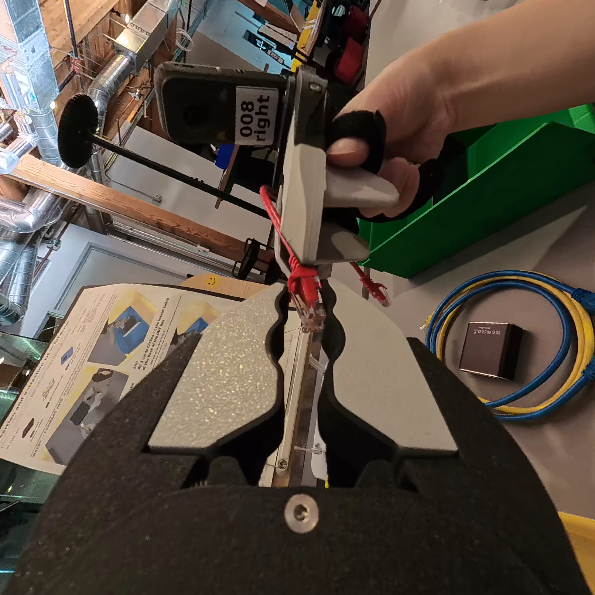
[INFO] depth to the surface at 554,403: 24.2 cm
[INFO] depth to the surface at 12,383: 462.5 cm
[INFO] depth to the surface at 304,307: 12.8 cm
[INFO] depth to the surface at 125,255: 400.4 cm
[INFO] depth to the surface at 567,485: 22.8 cm
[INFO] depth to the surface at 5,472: 490.5 cm
